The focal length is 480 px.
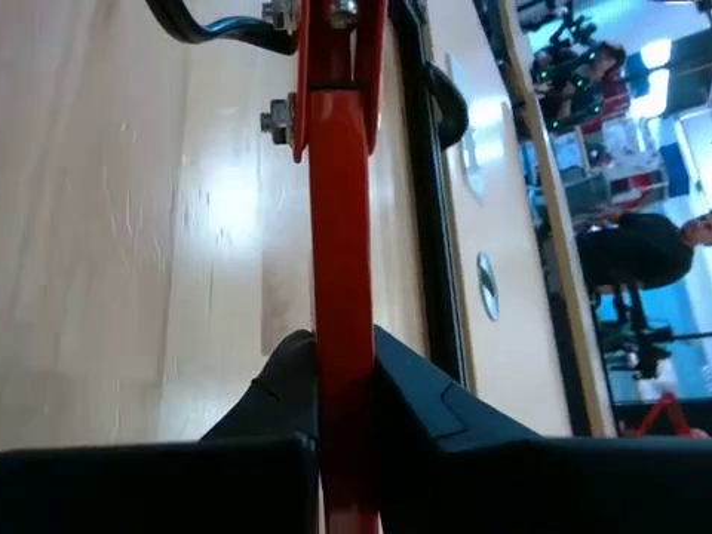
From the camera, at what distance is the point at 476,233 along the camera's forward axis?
1.870 ft

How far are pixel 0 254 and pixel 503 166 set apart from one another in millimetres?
887

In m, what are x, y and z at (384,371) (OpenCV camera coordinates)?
(0.005, 0.017, 0.082)

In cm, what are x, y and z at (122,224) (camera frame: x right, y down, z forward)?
(-7.2, -1.3, 14.3)

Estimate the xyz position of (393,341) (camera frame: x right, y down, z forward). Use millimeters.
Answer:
(7, 15, 97)

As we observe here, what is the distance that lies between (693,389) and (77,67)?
13.970ft

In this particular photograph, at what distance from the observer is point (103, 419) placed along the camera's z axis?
125 mm

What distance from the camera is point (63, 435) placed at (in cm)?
11.4

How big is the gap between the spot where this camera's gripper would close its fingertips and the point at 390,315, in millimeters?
211

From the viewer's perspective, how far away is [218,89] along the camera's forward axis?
20.3 centimetres

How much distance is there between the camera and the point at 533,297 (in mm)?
916

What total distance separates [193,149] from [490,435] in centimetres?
15.6

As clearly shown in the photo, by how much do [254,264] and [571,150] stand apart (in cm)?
435.1

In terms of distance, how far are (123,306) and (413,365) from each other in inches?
3.73

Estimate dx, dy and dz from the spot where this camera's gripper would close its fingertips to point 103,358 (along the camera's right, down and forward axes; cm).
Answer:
(-7.1, 0.6, 1.9)

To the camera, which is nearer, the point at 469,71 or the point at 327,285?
the point at 327,285

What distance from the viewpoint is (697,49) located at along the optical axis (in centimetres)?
394.4

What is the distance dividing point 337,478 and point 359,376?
1.7 centimetres

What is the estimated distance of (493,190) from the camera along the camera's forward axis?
2.443 feet

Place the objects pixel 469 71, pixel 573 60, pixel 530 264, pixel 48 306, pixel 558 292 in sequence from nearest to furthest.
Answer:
pixel 48 306 < pixel 469 71 < pixel 530 264 < pixel 558 292 < pixel 573 60

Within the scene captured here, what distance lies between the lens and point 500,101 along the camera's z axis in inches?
43.65

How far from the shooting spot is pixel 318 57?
8.1 centimetres

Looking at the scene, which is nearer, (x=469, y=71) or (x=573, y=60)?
(x=469, y=71)

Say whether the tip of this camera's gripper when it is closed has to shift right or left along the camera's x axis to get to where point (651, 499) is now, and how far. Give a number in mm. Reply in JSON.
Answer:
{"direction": "right", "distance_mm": 24}

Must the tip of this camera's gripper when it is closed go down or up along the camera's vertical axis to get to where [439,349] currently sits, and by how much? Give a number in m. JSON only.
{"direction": "down", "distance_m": 0.040}

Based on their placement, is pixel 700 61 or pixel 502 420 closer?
pixel 502 420

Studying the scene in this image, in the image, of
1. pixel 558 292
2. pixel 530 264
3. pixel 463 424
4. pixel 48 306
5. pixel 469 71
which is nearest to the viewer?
pixel 463 424
